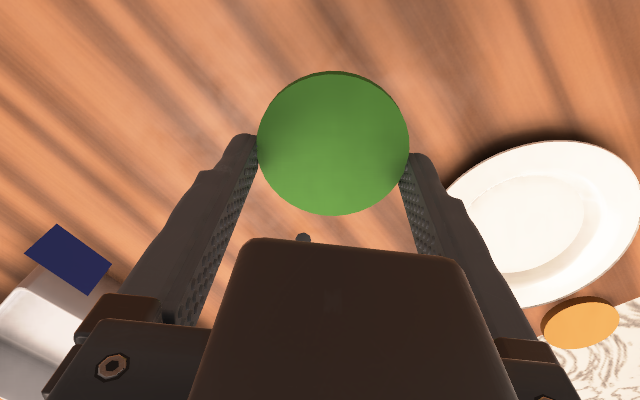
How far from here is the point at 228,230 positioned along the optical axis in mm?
120

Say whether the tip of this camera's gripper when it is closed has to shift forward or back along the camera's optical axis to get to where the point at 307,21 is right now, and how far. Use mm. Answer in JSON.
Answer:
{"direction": "forward", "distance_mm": 71}

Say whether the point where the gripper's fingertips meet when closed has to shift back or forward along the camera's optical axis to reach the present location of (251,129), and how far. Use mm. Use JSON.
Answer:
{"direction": "forward", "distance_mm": 111}

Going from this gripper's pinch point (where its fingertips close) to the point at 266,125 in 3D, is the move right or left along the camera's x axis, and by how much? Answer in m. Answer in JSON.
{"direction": "left", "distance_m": 0.027}

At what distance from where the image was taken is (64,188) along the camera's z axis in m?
0.31

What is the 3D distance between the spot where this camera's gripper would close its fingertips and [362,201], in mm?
24

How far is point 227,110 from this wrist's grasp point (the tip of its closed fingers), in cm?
13.5

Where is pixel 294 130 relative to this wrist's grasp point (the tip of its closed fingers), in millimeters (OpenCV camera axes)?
(-15, -11, -13)

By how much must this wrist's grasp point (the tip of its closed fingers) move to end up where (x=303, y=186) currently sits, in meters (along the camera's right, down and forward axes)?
(-0.012, 0.012, 0.001)

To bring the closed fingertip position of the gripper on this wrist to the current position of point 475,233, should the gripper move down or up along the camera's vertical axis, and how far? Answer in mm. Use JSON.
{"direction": "down", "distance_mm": 28}

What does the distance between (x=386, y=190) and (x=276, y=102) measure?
0.205 feet

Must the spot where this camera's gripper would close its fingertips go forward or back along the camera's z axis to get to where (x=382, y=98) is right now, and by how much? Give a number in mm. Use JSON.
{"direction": "back", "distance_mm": 22}

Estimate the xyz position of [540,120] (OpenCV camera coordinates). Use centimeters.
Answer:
(16.1, -5.8, 26.8)

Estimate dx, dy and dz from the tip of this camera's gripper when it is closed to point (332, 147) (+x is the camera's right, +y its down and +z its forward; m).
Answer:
(0.001, -0.004, -0.010)

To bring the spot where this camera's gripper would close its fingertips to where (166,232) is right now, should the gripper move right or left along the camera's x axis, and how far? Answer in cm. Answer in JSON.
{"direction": "left", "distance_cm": 4.6}

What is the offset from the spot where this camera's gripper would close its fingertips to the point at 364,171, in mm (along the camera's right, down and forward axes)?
(15, 5, -4)

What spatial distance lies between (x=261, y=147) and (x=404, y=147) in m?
0.06

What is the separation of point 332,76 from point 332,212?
0.06 m

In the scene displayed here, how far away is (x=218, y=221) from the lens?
10.7 centimetres

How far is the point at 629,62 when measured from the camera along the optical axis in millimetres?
245
